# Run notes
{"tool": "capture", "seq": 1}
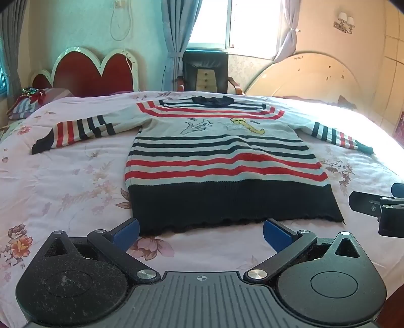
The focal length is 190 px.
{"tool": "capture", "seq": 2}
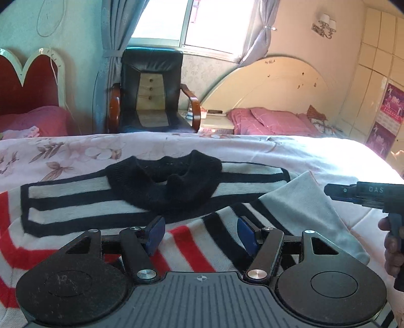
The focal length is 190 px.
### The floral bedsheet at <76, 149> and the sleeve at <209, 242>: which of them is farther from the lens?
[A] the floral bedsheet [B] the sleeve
[A]

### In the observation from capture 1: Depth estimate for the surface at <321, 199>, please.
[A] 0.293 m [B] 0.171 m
[A]

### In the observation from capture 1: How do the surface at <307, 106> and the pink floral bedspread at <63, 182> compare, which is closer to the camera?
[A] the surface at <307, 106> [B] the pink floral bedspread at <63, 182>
[B]

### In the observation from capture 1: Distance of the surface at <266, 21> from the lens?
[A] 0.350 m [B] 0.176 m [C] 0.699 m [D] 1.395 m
[D]

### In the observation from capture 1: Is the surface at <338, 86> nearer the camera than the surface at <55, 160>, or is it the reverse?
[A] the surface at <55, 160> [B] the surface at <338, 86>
[A]

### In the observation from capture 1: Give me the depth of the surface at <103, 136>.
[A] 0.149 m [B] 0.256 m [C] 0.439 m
[C]

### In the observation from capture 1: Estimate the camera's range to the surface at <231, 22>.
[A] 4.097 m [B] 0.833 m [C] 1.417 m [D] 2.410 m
[C]

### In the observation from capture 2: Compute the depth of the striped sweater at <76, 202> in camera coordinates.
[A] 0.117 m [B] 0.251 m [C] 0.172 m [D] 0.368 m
[C]

